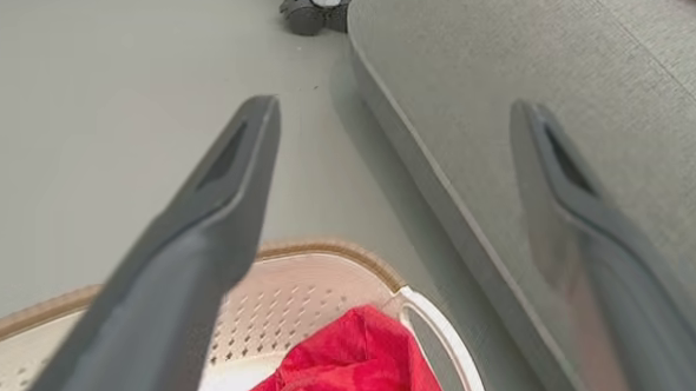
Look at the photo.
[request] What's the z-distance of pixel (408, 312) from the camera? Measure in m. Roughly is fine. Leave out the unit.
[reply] 0.43
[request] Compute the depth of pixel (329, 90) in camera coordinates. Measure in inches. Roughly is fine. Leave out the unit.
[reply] 29
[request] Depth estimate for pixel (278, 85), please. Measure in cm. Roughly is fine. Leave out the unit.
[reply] 70
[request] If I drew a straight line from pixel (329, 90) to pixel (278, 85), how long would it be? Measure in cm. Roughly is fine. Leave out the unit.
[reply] 7
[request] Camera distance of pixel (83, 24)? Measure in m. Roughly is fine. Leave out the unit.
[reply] 0.67
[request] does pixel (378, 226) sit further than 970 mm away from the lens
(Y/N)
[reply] N
